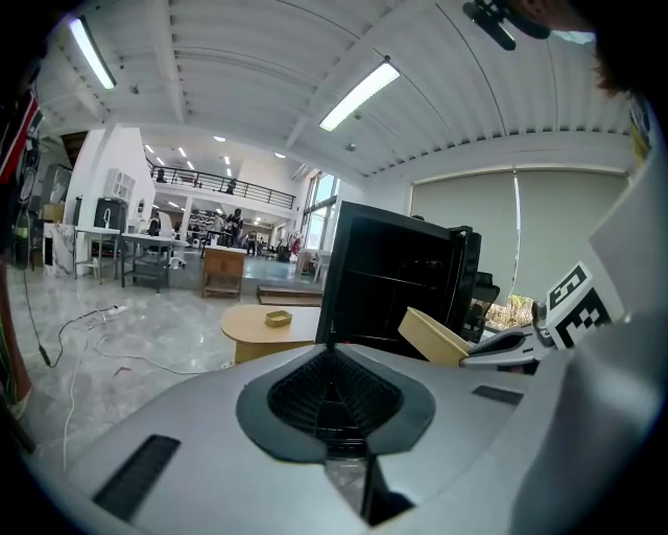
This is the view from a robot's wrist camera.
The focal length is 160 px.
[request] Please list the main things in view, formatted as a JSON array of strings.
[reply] ["gripper", "black box-shaped cabinet", "small wooden table", "yellowish dish", "black-and-white square marker", "ceiling lights", "balcony railing", "tables", "windows", "cables", "shiny floor"]
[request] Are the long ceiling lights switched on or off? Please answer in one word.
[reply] On
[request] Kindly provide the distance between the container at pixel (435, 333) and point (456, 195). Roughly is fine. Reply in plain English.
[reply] The straight-line distance between the container at pixel (435, 333) and point (456, 195) is 2.7 m.
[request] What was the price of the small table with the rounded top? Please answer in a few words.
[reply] The photo cannot show that.
